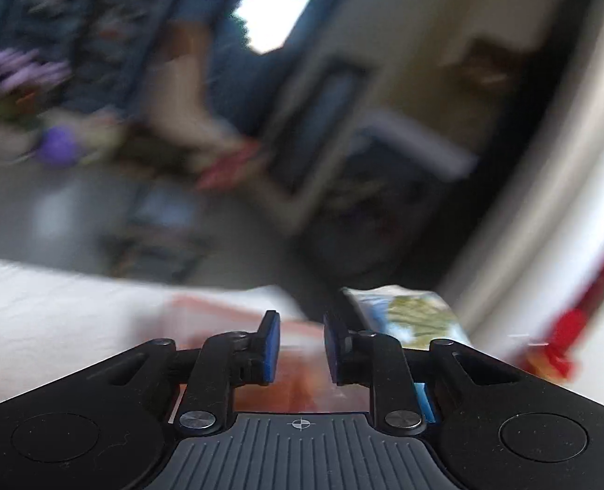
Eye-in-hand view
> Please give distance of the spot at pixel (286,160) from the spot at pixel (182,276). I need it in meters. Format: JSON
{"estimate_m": 1.19}
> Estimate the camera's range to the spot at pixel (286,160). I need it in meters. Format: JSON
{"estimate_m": 2.14}
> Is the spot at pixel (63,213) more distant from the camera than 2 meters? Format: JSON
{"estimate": false}
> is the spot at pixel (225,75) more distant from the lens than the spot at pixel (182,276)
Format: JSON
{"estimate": true}
